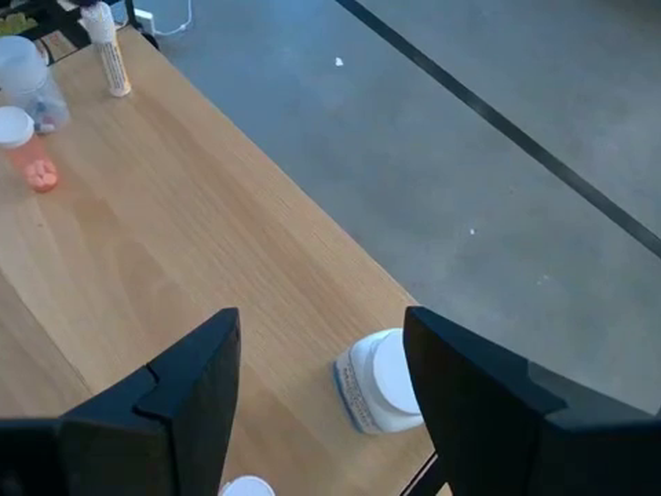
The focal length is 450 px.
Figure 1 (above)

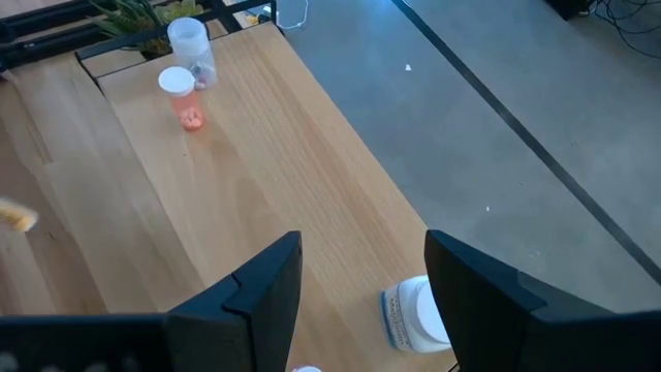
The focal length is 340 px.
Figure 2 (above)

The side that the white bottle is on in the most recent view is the left.
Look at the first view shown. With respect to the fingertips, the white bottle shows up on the left side of the frame.
